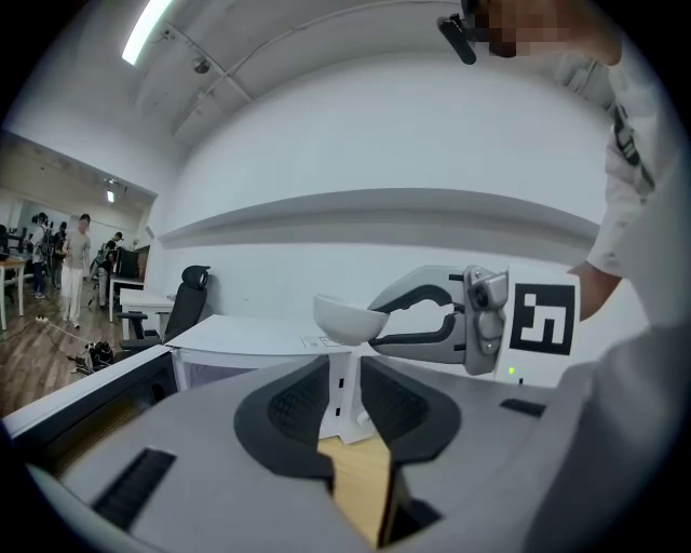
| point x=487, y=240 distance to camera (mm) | 537 |
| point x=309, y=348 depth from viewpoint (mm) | 317 |
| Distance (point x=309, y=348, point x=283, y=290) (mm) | 580 |
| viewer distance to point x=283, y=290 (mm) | 832 |
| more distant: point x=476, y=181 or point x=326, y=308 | point x=476, y=181 |
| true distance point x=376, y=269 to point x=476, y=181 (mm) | 508 |
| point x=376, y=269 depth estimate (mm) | 685 |
